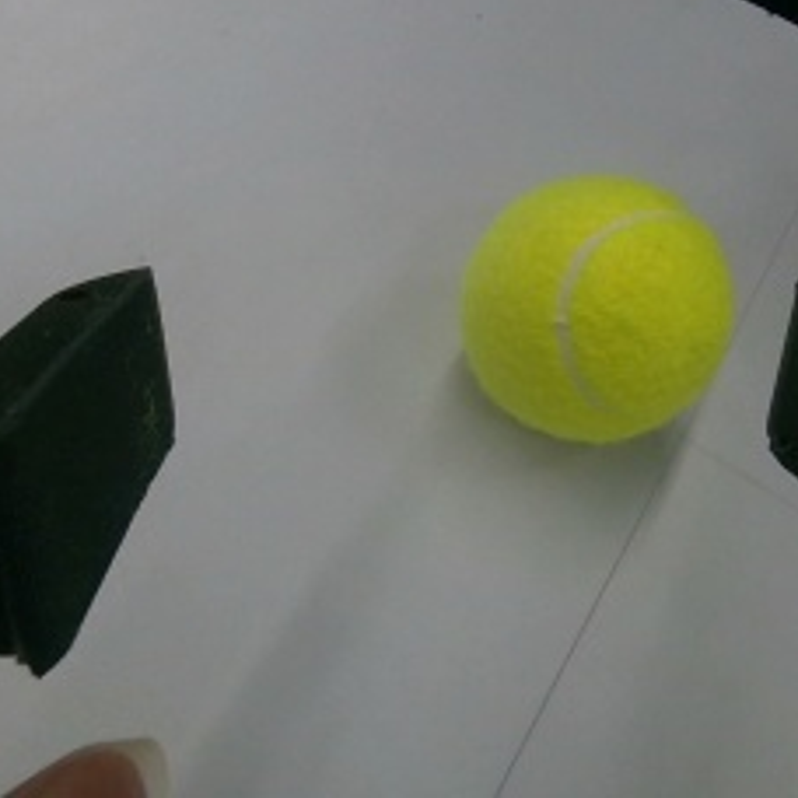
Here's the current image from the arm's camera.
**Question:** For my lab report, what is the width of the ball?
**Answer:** 6.2 centimeters.

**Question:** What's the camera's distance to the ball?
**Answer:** 16.2 centimeters.

